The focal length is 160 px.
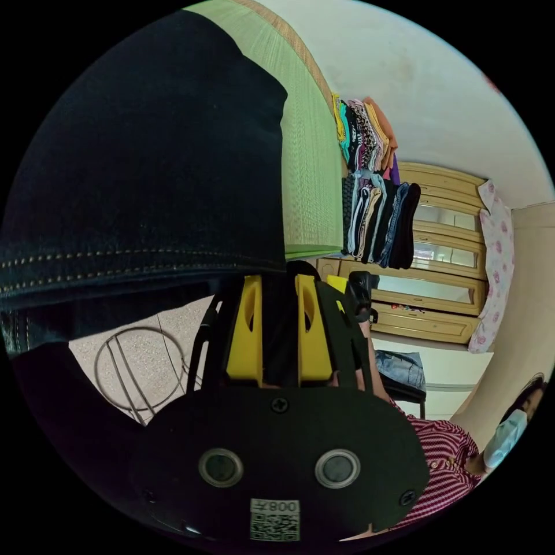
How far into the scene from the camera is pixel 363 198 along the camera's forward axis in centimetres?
61.8

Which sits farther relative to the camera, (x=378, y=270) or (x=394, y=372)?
(x=378, y=270)

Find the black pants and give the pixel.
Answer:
[144, 162]

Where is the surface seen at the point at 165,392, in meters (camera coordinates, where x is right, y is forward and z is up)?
(-0.551, 0.555, -0.525)

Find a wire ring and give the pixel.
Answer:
(136, 370)

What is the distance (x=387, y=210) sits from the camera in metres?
0.584

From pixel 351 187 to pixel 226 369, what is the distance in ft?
2.730

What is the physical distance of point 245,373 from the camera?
6.2 centimetres

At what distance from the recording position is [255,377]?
0.062m

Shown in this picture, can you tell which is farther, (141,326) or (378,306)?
(378,306)

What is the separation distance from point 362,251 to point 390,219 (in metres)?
0.200

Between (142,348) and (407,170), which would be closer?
(142,348)

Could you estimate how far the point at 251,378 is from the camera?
6.2 cm

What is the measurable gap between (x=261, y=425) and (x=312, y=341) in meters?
0.044

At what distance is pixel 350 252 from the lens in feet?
2.336

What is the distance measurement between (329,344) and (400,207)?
0.782 meters

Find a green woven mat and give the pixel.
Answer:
(309, 173)

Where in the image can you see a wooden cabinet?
(445, 289)

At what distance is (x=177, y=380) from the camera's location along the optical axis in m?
0.615

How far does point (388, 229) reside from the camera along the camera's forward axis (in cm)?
61.1

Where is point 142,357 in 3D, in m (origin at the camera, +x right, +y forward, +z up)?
(-0.548, 0.464, -0.294)
